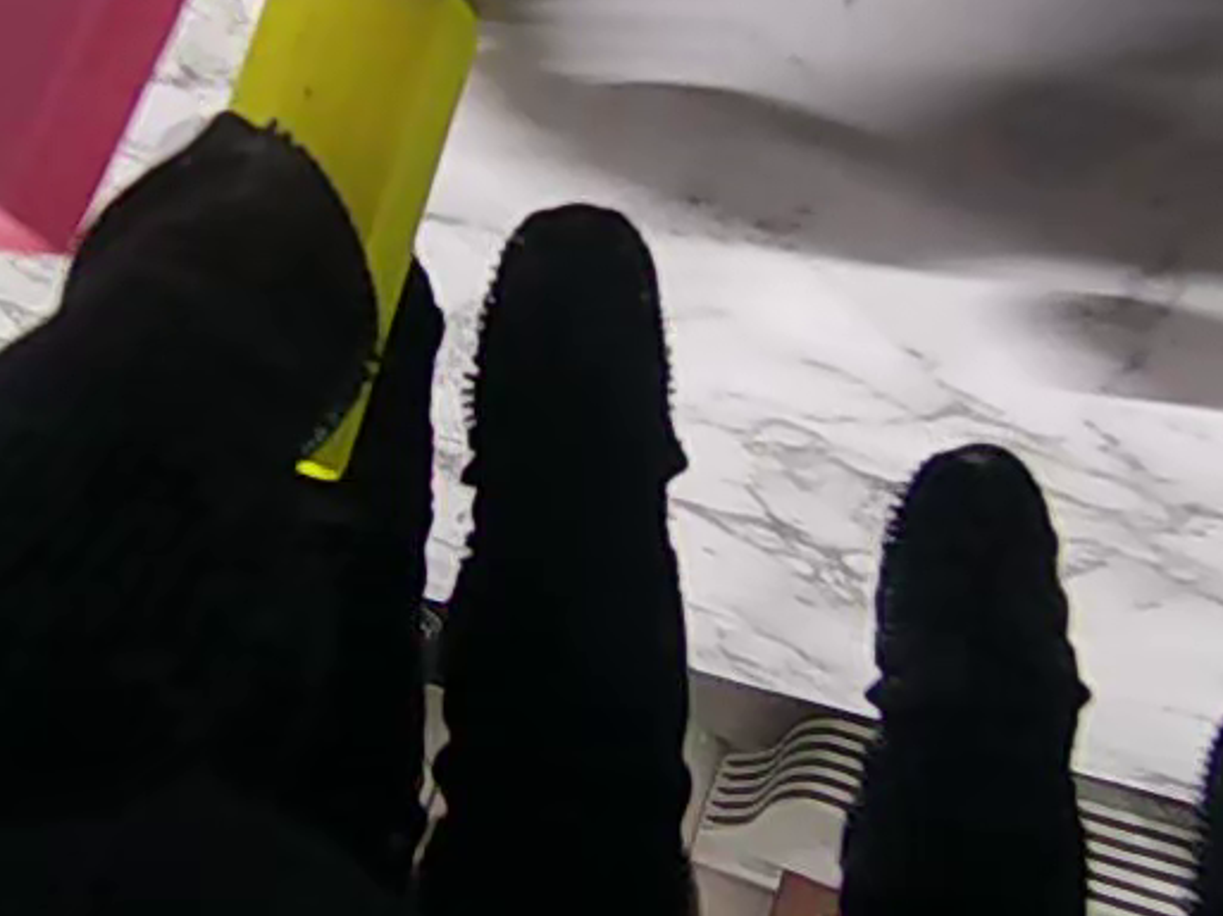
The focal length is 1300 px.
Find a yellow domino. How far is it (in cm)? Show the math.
Pixel: (363, 36)
Endpoints: (233, 106), (435, 169)
Size in the image = √((435 − 233)² + (169 − 106)²) = 212 px
Real size ≈ 1.8 cm
Distance = focal length × real size ÷ size in the image = 1300 × 1.8 ÷ 212 = 11.0 cm
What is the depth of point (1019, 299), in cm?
13.8
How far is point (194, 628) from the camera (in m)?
0.07
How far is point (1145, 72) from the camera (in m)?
0.10
